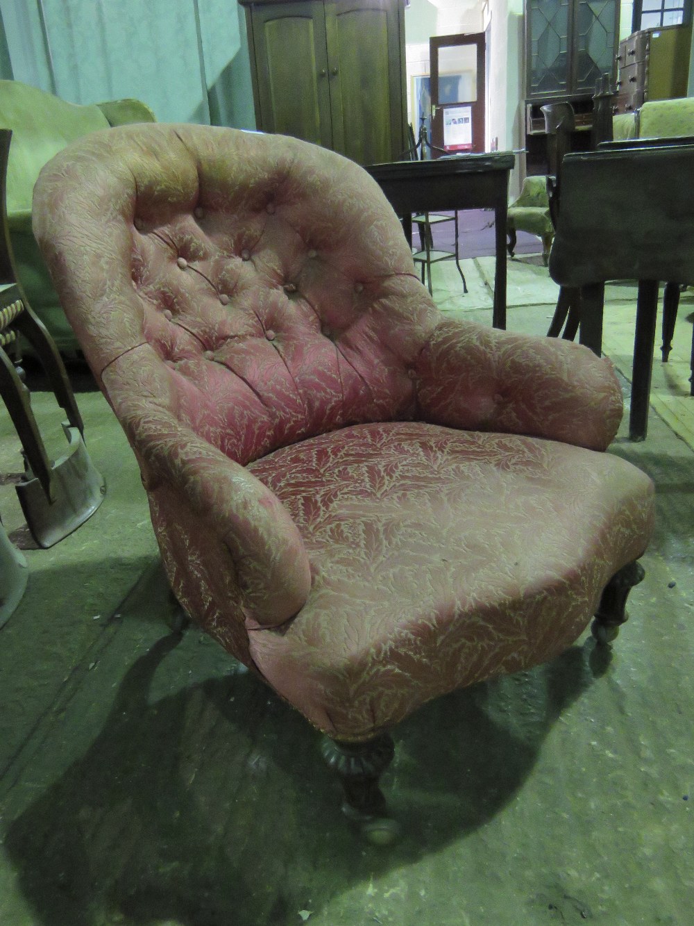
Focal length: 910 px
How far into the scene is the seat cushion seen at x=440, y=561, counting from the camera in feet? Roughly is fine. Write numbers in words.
Four feet
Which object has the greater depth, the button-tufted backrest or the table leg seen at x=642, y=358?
The table leg
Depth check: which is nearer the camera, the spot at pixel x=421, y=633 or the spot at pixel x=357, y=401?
The spot at pixel x=421, y=633
